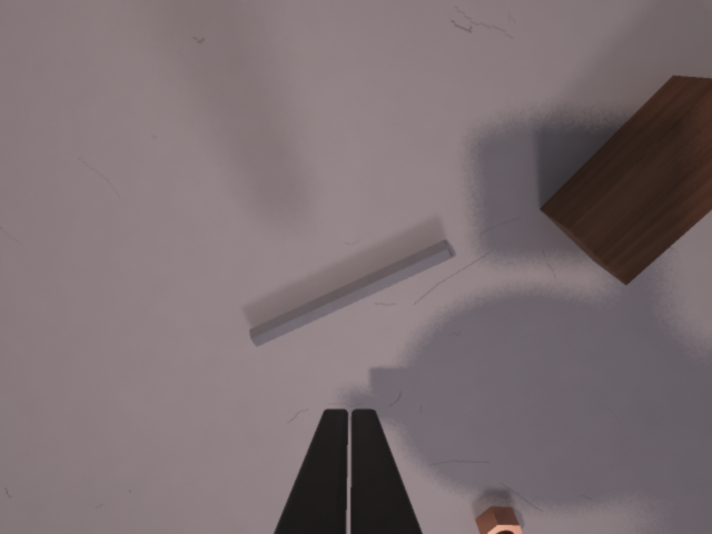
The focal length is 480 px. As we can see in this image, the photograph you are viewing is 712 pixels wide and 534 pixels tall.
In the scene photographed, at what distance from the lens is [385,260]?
0.14 meters

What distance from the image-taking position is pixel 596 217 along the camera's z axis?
0.13m

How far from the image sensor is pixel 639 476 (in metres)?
0.20

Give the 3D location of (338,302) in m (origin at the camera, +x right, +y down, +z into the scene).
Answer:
(-0.005, 0.010, 0.142)

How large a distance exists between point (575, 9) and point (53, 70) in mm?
130

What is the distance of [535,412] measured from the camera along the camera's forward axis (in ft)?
0.58

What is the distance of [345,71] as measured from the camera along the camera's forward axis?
121 millimetres

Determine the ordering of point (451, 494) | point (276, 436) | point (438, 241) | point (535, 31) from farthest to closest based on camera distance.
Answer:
point (451, 494), point (276, 436), point (438, 241), point (535, 31)

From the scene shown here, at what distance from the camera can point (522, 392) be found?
17.1cm

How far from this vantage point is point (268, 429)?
0.17m

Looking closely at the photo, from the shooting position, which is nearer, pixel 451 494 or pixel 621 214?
pixel 621 214

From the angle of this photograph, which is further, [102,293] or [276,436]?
[276,436]

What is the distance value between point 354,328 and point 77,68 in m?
0.10

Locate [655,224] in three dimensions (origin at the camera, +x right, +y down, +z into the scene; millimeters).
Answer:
(81, -12, 128)

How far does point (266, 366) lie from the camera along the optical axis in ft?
0.51

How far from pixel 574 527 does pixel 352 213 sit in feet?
0.58

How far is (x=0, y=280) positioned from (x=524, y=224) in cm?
15.3
